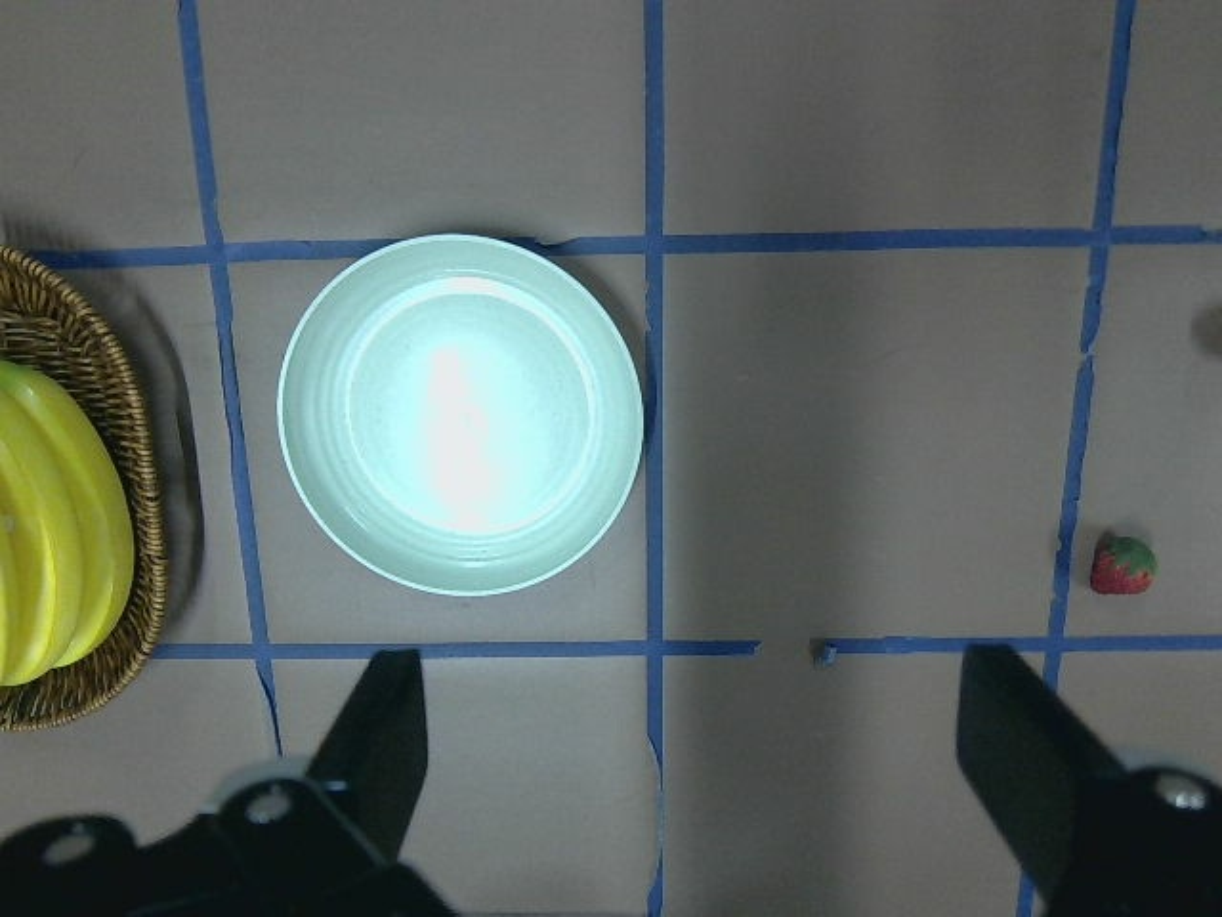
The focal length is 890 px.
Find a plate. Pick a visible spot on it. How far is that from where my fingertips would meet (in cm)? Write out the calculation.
Where the fingertips would meet: at (691, 672), depth: about 15.9 cm
Plate: at (461, 415), depth: about 49.4 cm
Ahead = object depth - fingertip depth = 49.4 - 15.9 = 33.5 cm
Right of the fingertips: about -10.3 cm
Down from the fingertips: about -6.1 cm
Straight-line distance = sqrt(ahead^2 + right^2 + down^2) = sqrt(33.5^2 + (-10.3)^2 + (-6.1)^2) = 35.6 cm
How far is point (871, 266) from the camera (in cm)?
47.7
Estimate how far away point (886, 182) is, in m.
0.47
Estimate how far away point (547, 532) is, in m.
0.51
